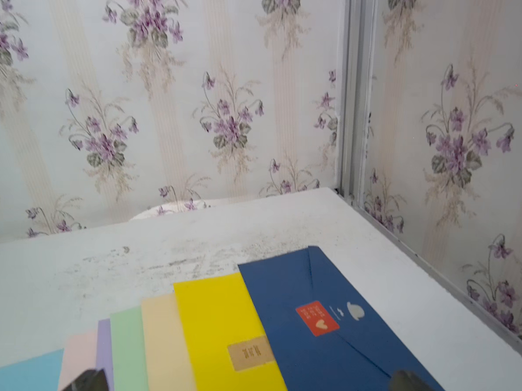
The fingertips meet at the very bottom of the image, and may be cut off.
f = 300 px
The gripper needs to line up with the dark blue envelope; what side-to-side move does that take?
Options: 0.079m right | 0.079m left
0.079m right
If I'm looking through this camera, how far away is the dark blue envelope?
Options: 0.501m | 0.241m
0.241m
